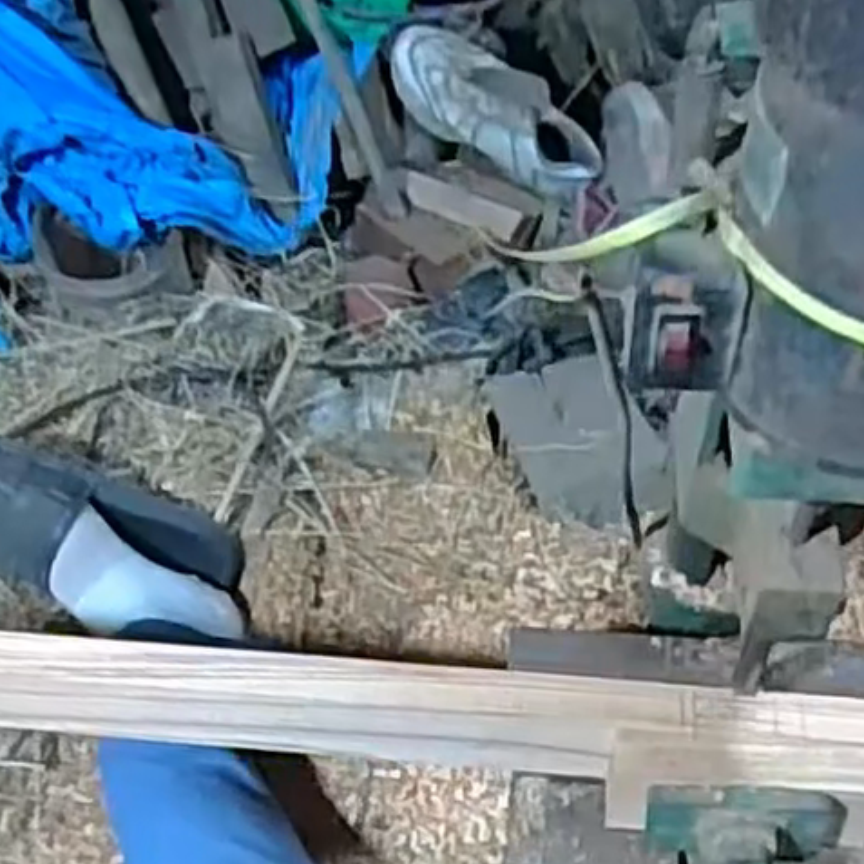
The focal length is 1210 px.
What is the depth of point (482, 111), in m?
1.248
